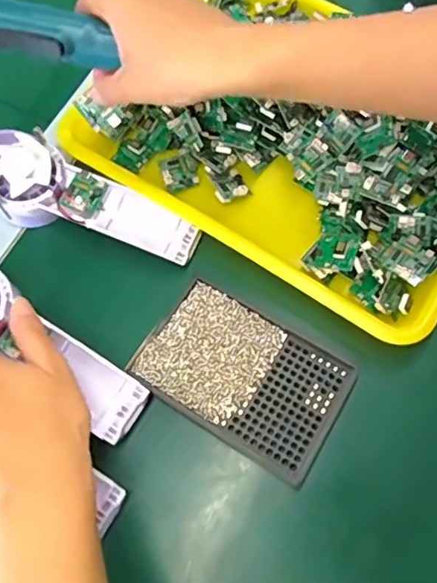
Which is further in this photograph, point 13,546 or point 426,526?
point 426,526

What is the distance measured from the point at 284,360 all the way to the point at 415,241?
0.129m

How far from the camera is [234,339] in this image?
386mm

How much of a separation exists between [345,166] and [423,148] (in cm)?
6.0

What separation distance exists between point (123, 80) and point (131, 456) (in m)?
0.267

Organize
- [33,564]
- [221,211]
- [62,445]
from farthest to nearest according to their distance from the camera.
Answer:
[221,211] → [62,445] → [33,564]

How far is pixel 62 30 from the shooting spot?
1.148ft

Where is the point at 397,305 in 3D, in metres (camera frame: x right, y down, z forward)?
(0.129, 0.009, 0.389)

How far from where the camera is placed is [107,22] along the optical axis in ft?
1.155

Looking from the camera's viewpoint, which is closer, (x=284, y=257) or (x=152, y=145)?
(x=284, y=257)

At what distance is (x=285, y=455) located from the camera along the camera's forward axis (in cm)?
36.4

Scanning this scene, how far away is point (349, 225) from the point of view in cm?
40.2

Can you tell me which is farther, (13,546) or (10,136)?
(10,136)

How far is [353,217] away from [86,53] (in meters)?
0.219

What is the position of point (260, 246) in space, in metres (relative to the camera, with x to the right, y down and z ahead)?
(0.033, -0.035, 0.414)

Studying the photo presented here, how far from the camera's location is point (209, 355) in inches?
15.05

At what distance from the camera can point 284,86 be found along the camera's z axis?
0.325 meters

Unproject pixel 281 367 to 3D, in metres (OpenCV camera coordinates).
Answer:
(0.044, 0.052, 0.384)

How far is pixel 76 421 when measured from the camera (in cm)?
33.4

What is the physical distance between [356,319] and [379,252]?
64 millimetres

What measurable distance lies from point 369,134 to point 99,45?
0.203m

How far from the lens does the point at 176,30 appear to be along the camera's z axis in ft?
1.069

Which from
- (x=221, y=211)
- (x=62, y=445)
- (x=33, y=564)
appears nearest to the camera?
(x=33, y=564)
